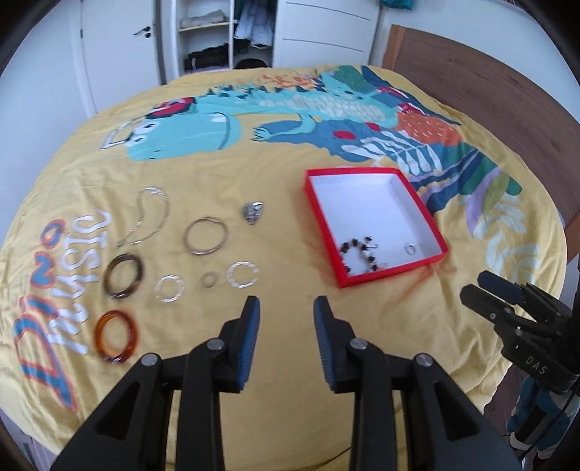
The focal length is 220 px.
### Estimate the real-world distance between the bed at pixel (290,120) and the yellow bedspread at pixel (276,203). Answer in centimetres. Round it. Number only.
33

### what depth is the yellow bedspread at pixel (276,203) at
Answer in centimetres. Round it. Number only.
37

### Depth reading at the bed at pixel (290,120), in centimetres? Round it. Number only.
55

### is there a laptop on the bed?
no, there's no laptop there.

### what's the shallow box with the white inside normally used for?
it's used for holding or storing small items.

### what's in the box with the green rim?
the rim is red, and it holds a dark beaded band and a small ring-like thing.

